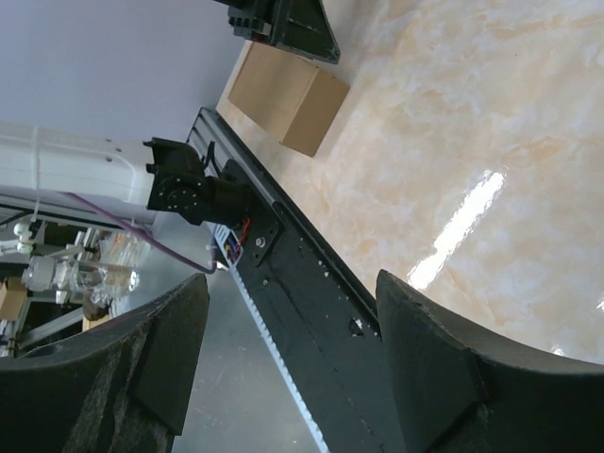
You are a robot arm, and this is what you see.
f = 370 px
Tell me how far it is between the box at [288, 94] and the spot at pixel [562, 267].
[a] 2.433 meters [b] 0.627 meters [c] 1.235 meters [d] 0.318 meters
-> d
Tell me which of the spot at pixel [437, 158] and the box at [288, 94] is more distant from the lens.
[a] the spot at pixel [437, 158] [b] the box at [288, 94]
-> b
Could you estimate how far the spot at pixel [214, 302] is from the camera?
[a] 1.015 meters [b] 0.168 meters [c] 0.306 meters [d] 0.557 meters
-> d
Is the spot at pixel [562, 267] more in the foreground than the spot at pixel [186, 382]?
[a] No [b] Yes
-> a
Can you tell me whether the spot at pixel [111, 162] or the spot at pixel [192, 422] is closer to the camera?
[a] the spot at pixel [192, 422] [b] the spot at pixel [111, 162]
-> b
